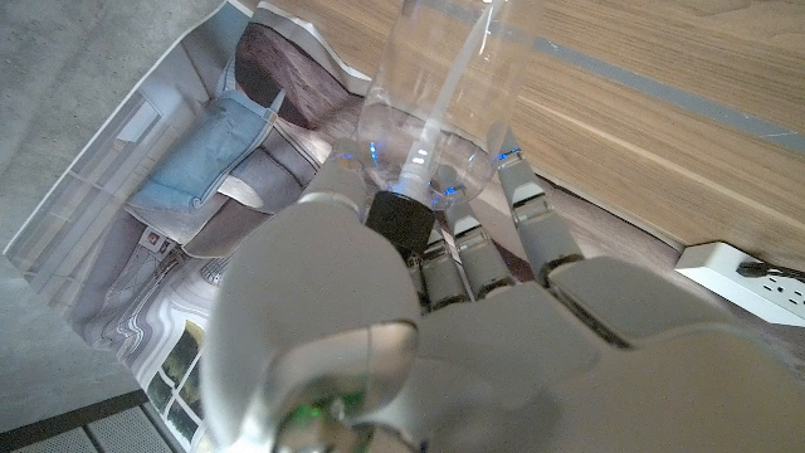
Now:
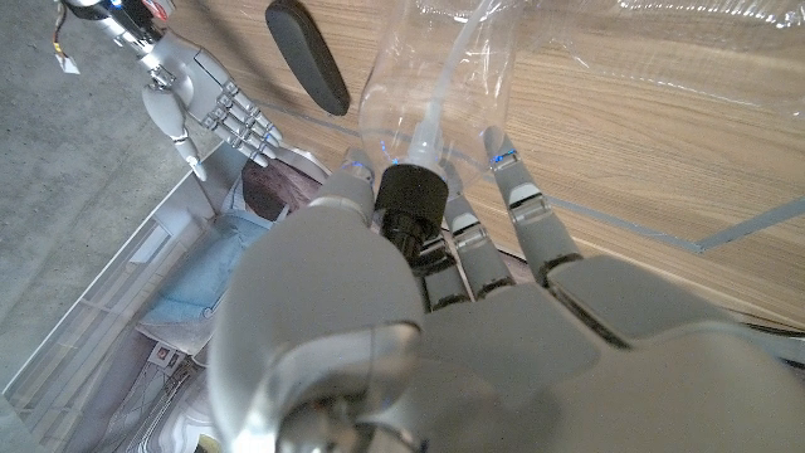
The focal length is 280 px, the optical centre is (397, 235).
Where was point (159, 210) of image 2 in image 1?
[145, 83]
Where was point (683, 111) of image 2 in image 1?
out of view
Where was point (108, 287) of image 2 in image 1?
[97, 163]
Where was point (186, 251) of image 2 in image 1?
[178, 136]
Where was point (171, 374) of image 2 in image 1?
[162, 260]
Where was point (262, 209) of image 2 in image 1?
[254, 90]
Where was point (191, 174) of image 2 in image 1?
[180, 45]
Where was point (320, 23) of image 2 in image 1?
out of view
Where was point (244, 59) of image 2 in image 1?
out of view
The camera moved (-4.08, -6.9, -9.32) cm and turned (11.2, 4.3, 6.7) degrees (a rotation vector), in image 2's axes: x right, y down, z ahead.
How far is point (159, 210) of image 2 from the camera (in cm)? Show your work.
In image 1: (145, 83)
Lens distortion: small, but non-square pixels can throw off triangulation
Depth ≈ 79.4 cm
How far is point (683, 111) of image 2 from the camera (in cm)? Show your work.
In image 1: out of view, so can't triangulate
Depth ≈ 23.4 cm
